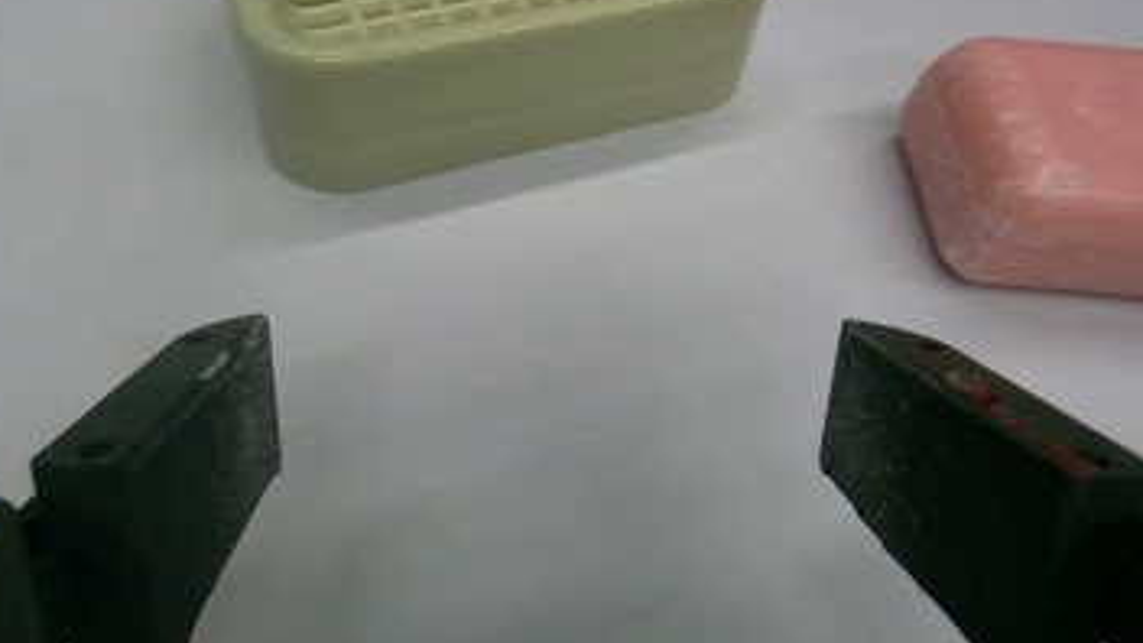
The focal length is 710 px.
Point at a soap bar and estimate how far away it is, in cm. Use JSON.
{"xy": [1056, 160], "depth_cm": 13.1}
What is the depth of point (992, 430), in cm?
6.6
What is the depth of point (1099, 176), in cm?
12.9
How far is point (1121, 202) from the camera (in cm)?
12.8
